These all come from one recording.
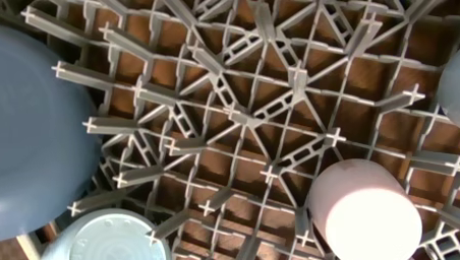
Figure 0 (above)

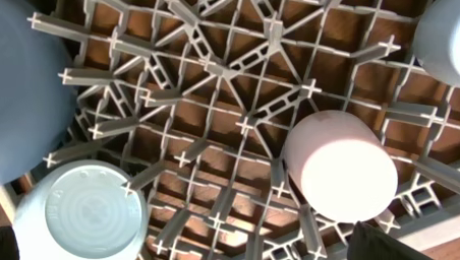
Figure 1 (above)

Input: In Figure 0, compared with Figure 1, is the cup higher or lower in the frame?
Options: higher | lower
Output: lower
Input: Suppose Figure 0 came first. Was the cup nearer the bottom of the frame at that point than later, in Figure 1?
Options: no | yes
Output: yes
